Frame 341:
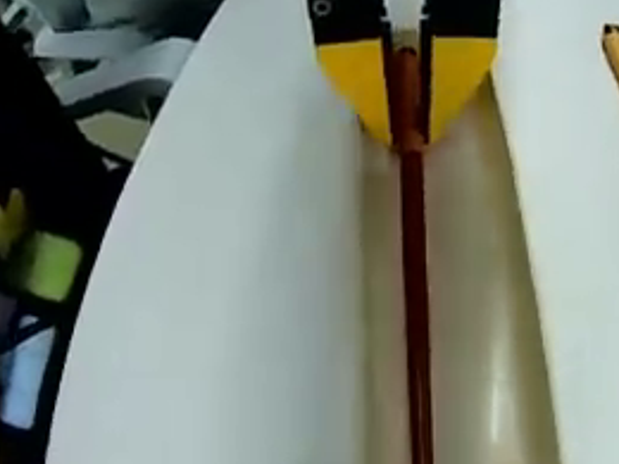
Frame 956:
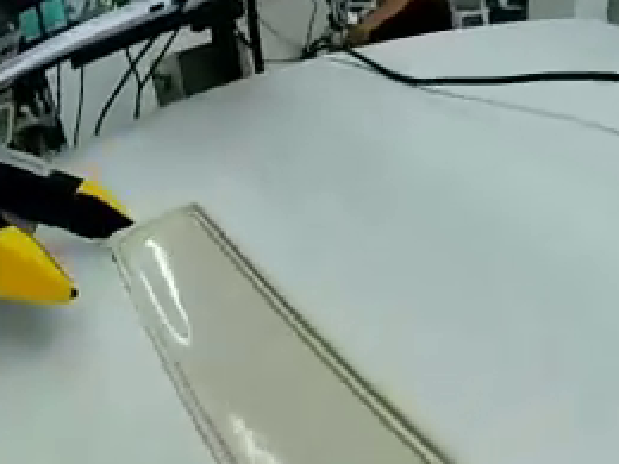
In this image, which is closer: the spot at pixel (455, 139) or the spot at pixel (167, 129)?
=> spot at pixel (455, 139)
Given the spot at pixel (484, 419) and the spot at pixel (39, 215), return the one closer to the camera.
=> spot at pixel (484, 419)
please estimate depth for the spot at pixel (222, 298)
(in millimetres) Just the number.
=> 220
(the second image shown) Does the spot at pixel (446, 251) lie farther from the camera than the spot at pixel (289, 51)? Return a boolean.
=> false
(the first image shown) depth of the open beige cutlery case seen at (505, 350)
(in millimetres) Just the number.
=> 139
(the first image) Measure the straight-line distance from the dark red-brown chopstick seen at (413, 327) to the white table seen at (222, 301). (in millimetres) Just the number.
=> 72
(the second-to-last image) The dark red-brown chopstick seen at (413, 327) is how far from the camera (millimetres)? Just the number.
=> 141
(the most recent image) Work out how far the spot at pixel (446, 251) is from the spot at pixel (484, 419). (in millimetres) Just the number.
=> 94
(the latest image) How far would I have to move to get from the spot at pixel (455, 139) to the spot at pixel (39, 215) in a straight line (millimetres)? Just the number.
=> 272
